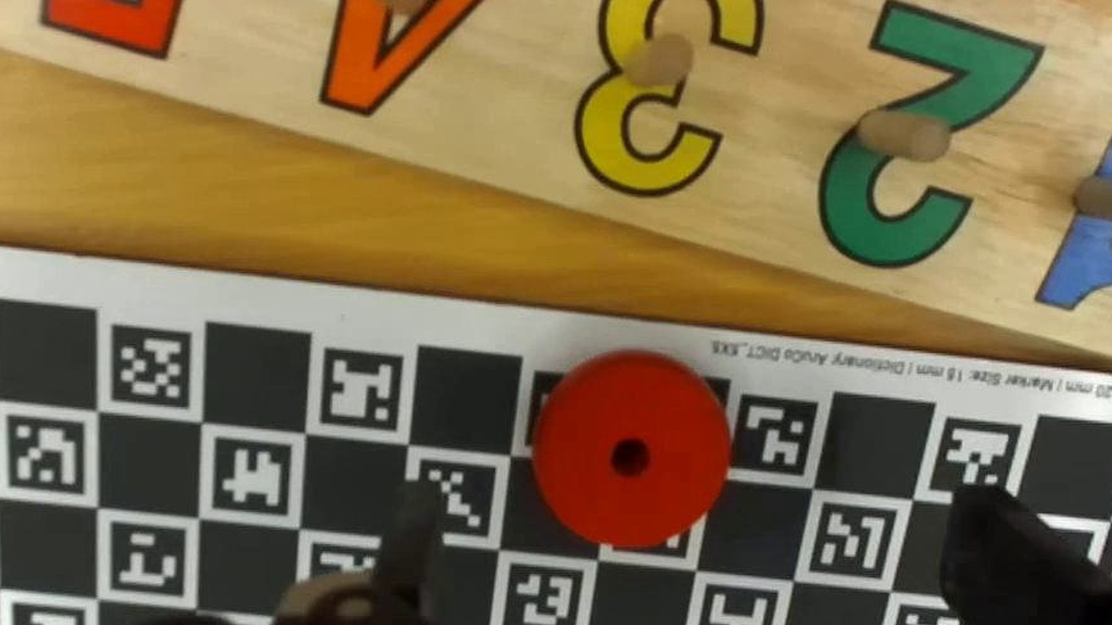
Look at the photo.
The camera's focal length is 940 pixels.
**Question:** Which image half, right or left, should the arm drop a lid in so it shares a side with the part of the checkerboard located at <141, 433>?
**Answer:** Left

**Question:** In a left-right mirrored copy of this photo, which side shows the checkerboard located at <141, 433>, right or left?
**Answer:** Right

